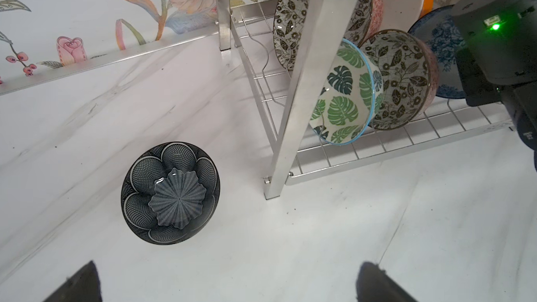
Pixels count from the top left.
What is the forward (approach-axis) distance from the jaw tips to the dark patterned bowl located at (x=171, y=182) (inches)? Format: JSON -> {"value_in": 8.6}
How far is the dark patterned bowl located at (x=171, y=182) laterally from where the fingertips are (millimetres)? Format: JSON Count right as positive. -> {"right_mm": -76}
